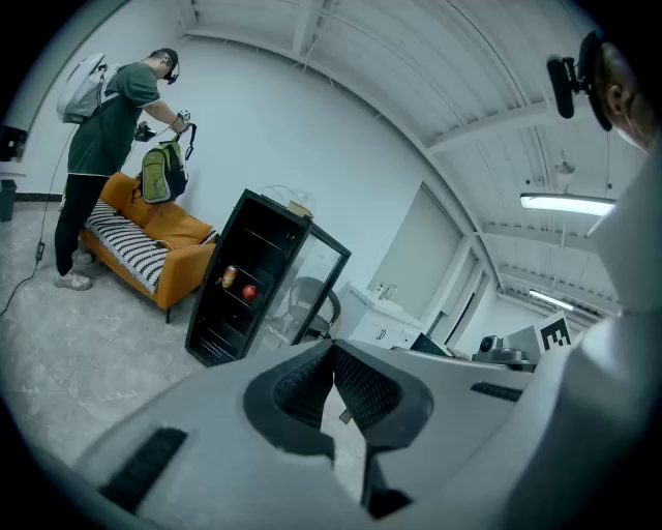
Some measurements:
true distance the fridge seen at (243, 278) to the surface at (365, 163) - 1.6 metres
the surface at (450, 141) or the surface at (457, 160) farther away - the surface at (457, 160)
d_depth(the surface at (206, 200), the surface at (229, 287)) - 0.4 metres
